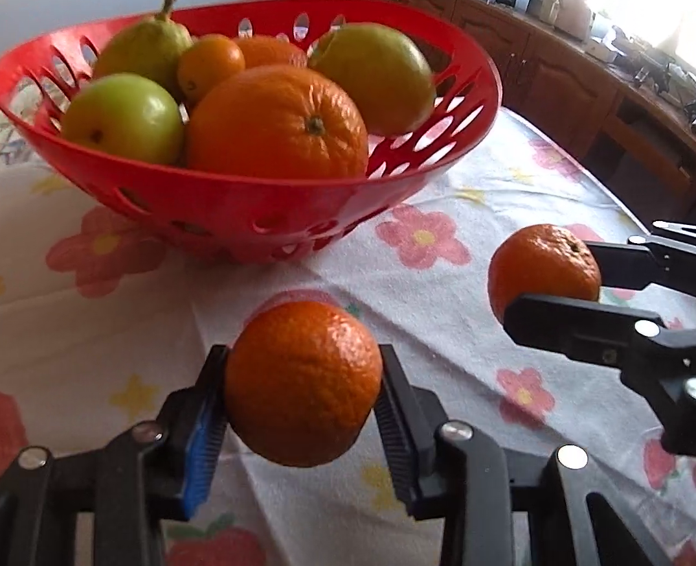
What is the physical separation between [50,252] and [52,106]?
0.080m

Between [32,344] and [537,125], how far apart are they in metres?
1.515

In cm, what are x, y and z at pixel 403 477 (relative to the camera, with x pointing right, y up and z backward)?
(1.3, -4.2, -7.9)

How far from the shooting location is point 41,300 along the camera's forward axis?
6.09 inches

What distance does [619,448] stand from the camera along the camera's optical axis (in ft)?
0.530

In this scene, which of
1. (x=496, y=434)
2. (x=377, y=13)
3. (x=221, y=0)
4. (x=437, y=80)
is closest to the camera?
(x=496, y=434)

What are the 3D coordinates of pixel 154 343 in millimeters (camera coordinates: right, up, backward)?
(-83, -28, -157)

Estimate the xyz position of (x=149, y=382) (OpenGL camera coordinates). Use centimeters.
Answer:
(-8.1, -4.3, -14.6)

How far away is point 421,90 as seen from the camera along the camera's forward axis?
179 mm

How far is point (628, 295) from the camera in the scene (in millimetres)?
237

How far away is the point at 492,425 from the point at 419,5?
1889 millimetres

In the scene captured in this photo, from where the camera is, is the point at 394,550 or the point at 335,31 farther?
the point at 335,31

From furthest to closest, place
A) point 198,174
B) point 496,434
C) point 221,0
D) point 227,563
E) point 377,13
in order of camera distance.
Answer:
point 221,0, point 377,13, point 496,434, point 227,563, point 198,174

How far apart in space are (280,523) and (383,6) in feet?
0.977

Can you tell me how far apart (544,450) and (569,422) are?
0.024m

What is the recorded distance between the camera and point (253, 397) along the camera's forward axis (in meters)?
0.089

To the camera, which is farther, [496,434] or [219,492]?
[496,434]

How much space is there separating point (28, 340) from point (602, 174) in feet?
5.442

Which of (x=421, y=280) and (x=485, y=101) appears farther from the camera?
(x=421, y=280)

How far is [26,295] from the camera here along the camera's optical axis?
6.03 inches

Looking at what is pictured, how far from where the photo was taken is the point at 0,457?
4.11 inches

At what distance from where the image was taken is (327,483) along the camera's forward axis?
13.6 cm

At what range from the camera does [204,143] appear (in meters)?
0.135
